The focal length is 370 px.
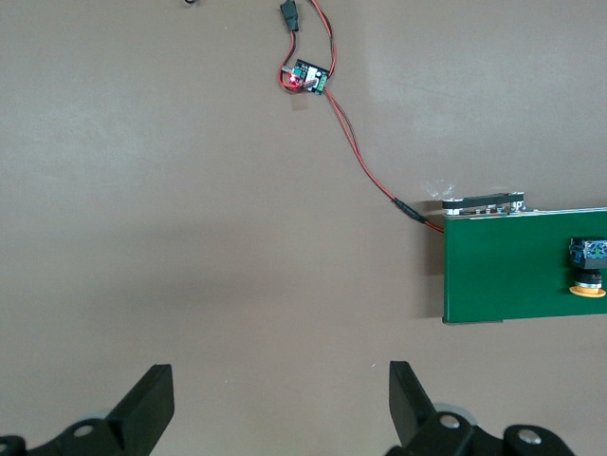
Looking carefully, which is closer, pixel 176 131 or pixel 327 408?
pixel 176 131

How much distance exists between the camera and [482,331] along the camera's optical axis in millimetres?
597

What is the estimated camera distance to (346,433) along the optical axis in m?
0.638

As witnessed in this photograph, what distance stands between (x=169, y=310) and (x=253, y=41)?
0.431 metres

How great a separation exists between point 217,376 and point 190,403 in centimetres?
7.2

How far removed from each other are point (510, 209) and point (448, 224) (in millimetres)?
99

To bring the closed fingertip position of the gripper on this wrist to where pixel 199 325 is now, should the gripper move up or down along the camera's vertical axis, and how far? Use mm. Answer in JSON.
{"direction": "down", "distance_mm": 90}

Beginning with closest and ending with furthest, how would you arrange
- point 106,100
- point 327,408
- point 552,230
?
point 552,230 → point 106,100 → point 327,408

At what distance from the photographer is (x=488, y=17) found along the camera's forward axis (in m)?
0.505

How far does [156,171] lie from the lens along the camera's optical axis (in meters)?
0.554

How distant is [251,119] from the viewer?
0.537 metres

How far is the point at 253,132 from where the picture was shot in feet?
1.774

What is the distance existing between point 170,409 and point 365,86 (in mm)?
491

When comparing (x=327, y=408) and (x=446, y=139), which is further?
(x=327, y=408)

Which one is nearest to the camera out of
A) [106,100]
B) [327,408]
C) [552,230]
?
[552,230]

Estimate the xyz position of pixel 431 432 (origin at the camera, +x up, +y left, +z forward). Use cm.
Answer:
(-5.5, -3.4, 10.1)

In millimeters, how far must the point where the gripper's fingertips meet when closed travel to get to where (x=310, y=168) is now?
417

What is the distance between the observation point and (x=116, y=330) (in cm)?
60.6

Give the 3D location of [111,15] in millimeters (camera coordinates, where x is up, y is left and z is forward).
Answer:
(304, 274, 512)

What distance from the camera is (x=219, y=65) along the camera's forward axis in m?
0.523

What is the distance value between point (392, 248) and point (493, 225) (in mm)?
147

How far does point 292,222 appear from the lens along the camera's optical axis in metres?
0.567

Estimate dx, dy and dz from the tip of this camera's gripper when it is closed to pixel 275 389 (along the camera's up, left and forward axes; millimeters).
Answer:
(-206, 42, 459)

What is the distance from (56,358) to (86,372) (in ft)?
0.182

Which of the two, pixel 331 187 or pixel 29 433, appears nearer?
pixel 331 187

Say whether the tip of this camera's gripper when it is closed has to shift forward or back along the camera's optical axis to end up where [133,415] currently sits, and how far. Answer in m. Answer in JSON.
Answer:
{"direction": "back", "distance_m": 0.049}

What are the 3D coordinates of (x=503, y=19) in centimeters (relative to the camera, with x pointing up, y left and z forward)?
(29.5, -27.3, 50.5)
